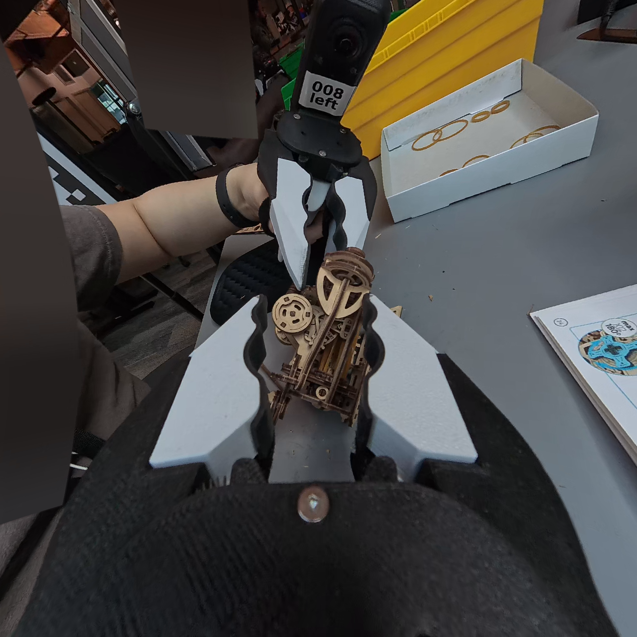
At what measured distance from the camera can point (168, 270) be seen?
8.947ft

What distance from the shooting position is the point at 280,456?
20.7cm

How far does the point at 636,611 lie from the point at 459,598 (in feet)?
0.446

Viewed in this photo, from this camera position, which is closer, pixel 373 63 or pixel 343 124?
pixel 343 124

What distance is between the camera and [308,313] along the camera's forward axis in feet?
0.536

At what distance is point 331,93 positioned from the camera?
0.205 metres

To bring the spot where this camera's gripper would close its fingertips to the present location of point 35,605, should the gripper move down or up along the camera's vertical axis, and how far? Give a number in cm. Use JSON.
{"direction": "down", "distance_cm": 5.8}

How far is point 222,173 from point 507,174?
0.291 metres

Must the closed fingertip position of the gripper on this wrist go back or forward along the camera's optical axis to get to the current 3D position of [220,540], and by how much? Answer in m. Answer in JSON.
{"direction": "back", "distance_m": 0.108}

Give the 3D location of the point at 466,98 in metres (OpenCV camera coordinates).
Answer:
(0.192, -0.285, 0.346)

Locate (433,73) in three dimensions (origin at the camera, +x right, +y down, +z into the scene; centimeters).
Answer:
(14.8, -31.4, 34.2)

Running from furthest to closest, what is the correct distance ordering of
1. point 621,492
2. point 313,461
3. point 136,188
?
1. point 136,188
2. point 313,461
3. point 621,492

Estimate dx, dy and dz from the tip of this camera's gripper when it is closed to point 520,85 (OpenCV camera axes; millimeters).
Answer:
(250, -274, 176)

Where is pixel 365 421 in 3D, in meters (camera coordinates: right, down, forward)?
(0.013, 0.028, 0.073)

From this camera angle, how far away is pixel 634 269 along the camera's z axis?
0.166m

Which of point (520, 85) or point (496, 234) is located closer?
point (496, 234)

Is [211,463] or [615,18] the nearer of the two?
[211,463]

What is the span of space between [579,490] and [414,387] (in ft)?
0.395

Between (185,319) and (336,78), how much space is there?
2024mm

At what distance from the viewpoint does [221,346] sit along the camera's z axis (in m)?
0.096

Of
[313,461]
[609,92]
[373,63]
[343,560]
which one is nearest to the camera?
[343,560]

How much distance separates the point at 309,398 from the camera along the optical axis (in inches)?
6.07

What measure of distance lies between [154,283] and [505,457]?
2.890 ft

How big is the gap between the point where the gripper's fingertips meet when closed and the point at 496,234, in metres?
0.182

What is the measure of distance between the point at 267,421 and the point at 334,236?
151 mm

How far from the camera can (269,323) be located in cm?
30.6

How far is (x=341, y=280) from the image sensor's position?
0.154 m
